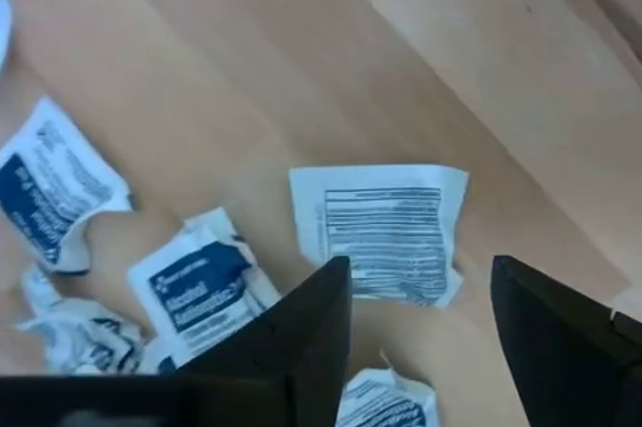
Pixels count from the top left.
Side of the blue-printed packet @ column 49, row 182 the gripper is on (as seen in the image): right
On the horizontal axis of the image, the alcohol pad packet @ column 378, row 212 is positioned relative to the gripper on the left.
